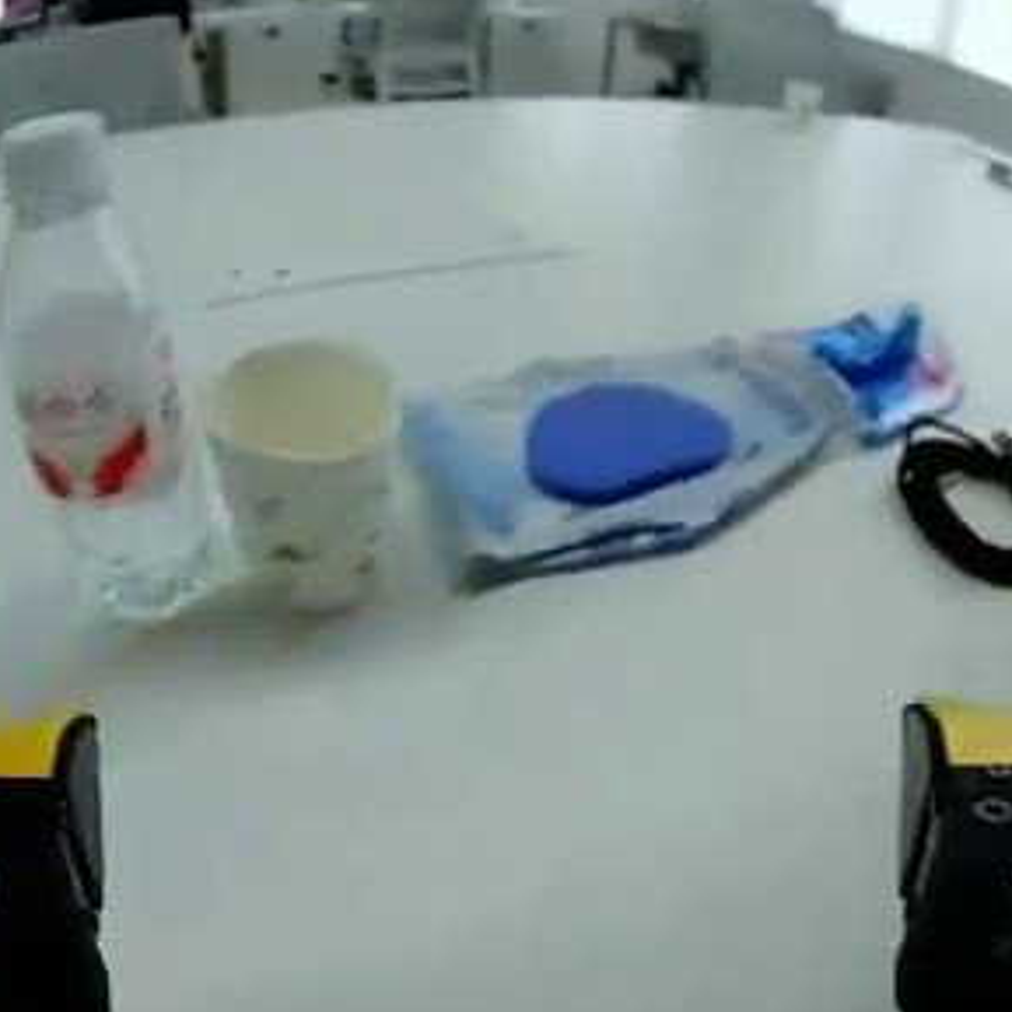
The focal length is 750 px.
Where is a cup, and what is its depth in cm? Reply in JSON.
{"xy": [302, 470], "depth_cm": 21.7}
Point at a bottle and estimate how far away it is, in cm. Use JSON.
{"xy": [99, 418], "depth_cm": 20.0}
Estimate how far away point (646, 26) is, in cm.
272.3
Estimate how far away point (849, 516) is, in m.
0.324
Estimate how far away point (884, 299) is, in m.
0.550
